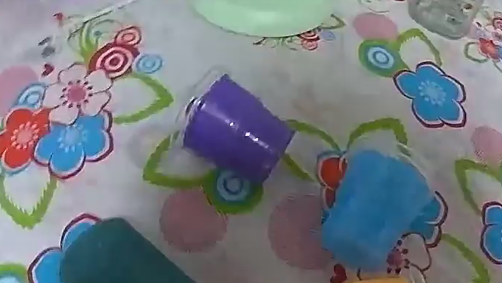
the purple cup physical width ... 7.7 cm
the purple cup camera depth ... 33.8 cm
